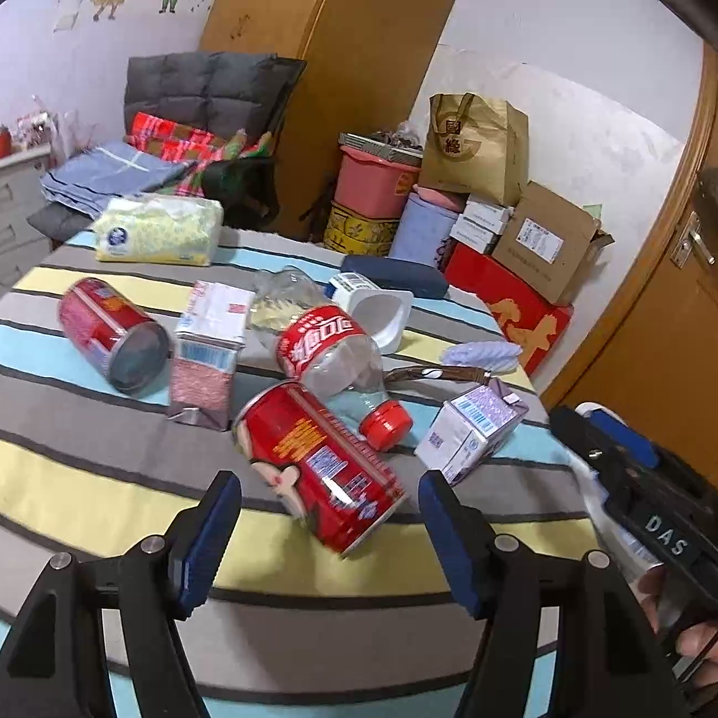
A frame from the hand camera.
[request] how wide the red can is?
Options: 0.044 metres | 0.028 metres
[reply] 0.044 metres
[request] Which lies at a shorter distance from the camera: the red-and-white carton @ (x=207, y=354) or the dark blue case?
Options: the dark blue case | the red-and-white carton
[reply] the red-and-white carton
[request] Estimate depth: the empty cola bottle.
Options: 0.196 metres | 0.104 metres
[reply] 0.196 metres
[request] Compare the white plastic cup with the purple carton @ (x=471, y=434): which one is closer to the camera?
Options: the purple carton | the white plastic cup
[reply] the purple carton
